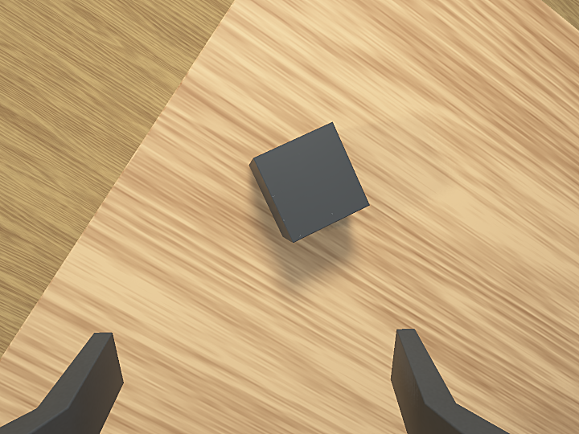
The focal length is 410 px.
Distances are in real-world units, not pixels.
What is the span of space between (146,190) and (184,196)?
0.037 m

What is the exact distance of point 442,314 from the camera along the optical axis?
455 mm

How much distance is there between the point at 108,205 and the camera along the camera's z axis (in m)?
0.398

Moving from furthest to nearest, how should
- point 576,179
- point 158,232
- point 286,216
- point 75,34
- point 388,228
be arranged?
point 75,34
point 576,179
point 388,228
point 158,232
point 286,216

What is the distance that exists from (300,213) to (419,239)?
16.3 cm

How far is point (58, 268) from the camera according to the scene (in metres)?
1.142

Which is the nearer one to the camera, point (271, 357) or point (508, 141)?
point (271, 357)

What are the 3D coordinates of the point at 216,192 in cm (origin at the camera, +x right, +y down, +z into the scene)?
(-7.3, -2.5, 41.3)

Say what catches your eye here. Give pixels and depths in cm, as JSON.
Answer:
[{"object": "box", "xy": [309, 182], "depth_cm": 35.7}]

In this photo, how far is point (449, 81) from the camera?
0.447 m

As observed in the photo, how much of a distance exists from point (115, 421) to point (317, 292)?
0.778 feet

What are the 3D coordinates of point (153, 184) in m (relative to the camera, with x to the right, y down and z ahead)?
(-0.133, -0.032, 0.404)

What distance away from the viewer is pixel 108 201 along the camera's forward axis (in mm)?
398

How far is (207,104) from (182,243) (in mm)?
141

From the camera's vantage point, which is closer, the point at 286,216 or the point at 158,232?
the point at 286,216

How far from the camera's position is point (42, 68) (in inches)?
44.06

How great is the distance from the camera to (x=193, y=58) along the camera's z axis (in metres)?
1.179

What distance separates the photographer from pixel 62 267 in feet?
1.291
